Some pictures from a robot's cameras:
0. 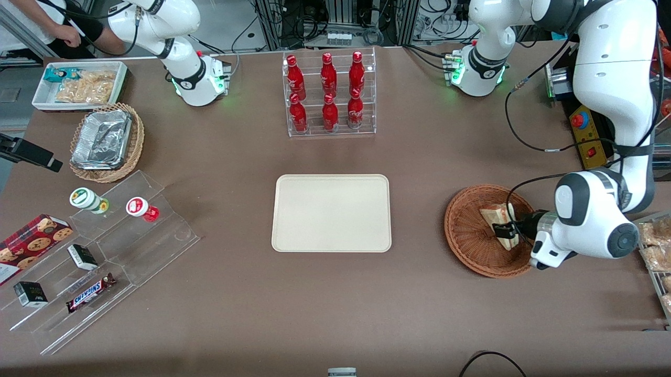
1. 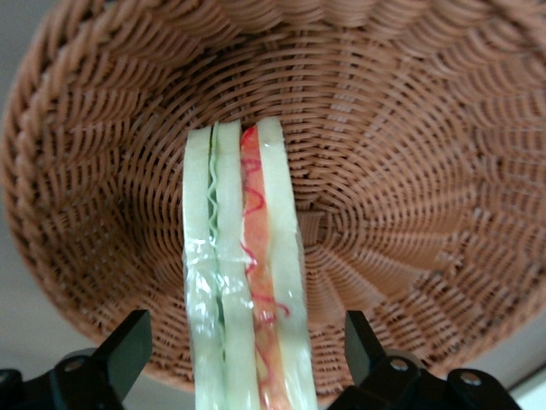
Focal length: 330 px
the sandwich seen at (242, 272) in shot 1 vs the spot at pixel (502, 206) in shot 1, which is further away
spot at pixel (502, 206) in shot 1
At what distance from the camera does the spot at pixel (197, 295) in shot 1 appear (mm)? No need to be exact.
137
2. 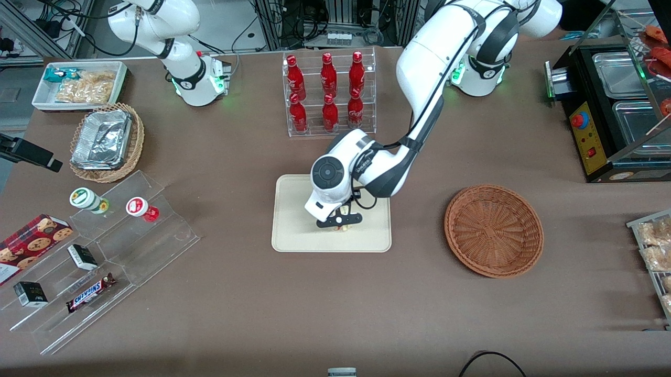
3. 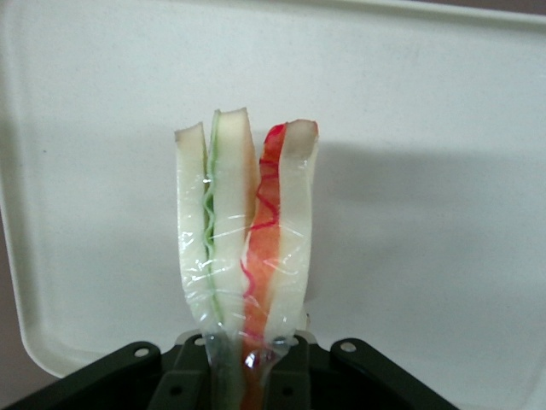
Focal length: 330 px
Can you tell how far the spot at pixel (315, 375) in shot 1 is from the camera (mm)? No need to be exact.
257
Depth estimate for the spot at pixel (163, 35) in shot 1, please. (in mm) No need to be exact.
127
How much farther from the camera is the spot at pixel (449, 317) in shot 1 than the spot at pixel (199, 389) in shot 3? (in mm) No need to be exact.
136
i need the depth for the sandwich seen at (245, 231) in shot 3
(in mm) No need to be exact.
110
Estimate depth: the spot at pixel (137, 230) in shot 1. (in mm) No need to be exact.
208
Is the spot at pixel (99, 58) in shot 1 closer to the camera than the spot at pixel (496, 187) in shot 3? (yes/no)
Yes.
